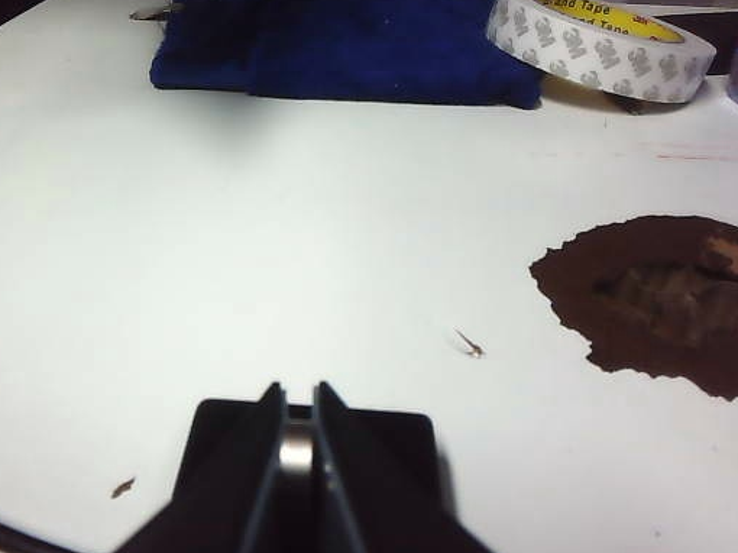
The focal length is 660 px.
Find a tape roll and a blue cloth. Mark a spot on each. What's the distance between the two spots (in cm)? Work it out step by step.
Tape roll: pixel (604, 38), depth ≈ 30.2 cm
Blue cloth: pixel (337, 61), depth ≈ 33.9 cm
Gap in the image plane ≈ 11.9 cm
Depth gap = 33.9 - 30.2 = 3.7 cm
Total distance = √(gap in the image plane² + depth gap²) = √(11.9² + 3.7²) = 12.5 cm
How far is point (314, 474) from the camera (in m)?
0.09
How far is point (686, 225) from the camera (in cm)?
24.3
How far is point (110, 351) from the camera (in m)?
0.18
